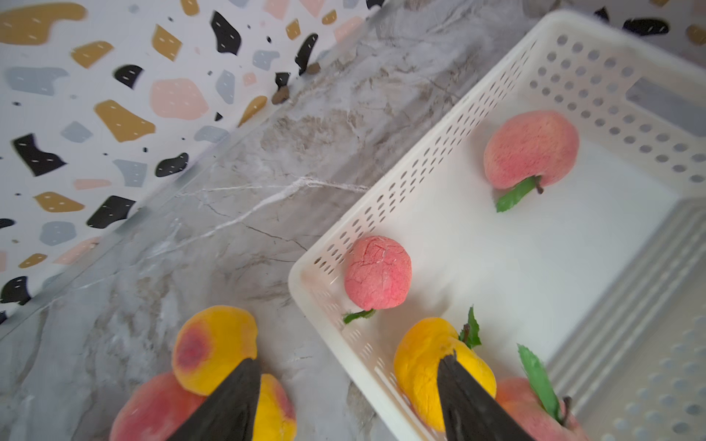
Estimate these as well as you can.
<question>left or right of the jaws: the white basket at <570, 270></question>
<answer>Right, no doubt.</answer>
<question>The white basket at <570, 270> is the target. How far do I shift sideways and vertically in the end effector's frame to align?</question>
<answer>The gripper should go 0.213 m right and 0.052 m down.</answer>
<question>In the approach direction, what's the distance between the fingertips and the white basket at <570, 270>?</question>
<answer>0.133 m more.</answer>
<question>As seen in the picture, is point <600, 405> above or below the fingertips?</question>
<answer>In the picture, point <600, 405> is below the fingertips.</answer>
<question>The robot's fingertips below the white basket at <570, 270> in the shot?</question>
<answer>Yes.</answer>
